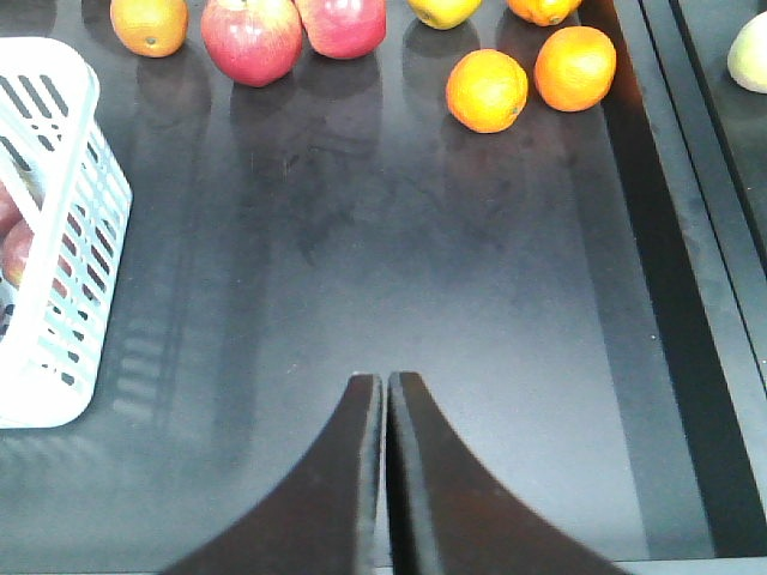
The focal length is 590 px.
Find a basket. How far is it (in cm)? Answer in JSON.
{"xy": [54, 318], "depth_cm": 39.9}
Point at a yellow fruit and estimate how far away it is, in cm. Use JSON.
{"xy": [747, 56], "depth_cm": 58.5}
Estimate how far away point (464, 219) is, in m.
0.544
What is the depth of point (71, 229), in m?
0.419
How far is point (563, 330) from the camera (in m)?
0.494
